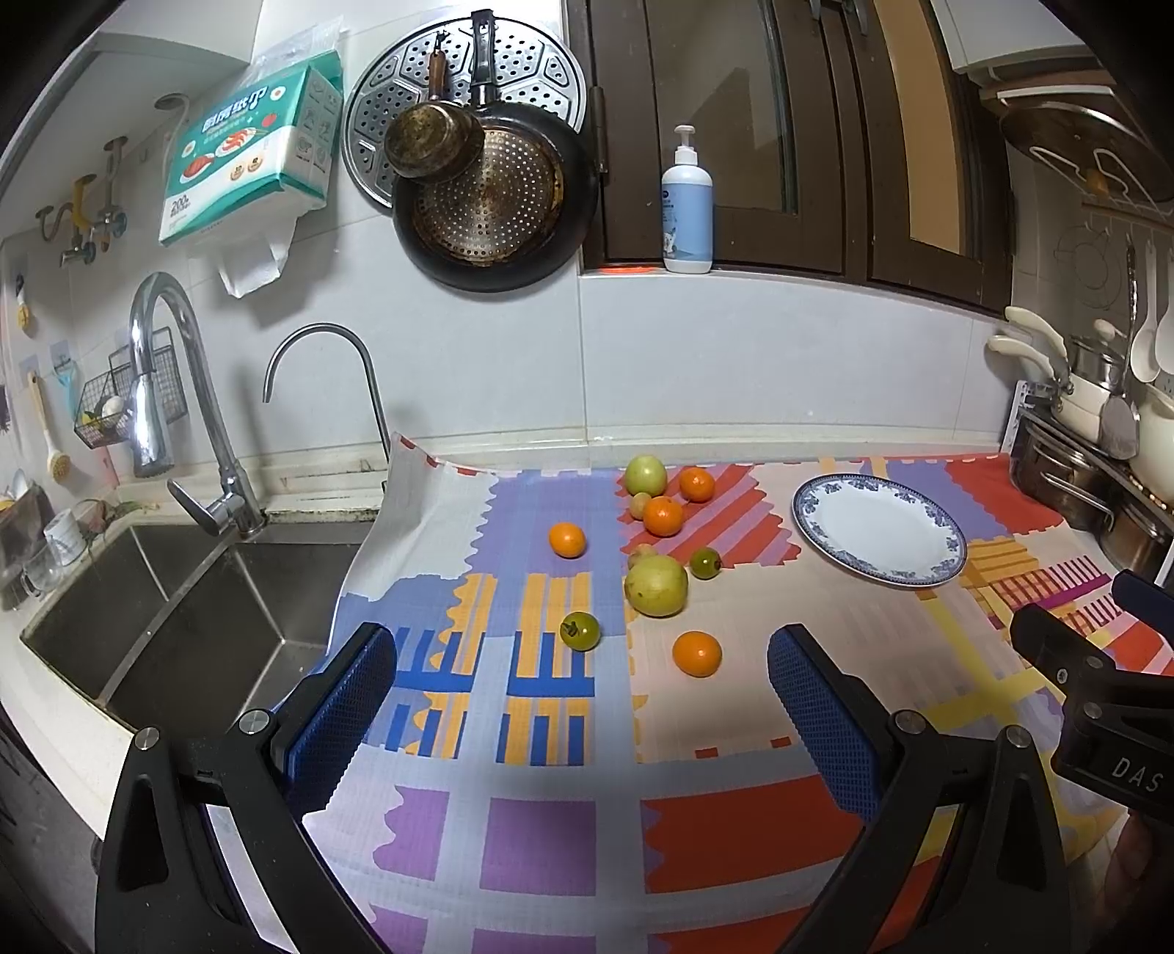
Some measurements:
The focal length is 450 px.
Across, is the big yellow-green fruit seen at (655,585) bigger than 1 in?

yes

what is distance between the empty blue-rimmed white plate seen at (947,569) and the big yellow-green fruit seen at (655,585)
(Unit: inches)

12.1 in

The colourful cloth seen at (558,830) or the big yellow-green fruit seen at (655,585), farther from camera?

the big yellow-green fruit

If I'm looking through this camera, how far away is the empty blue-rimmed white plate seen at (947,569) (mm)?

335 mm

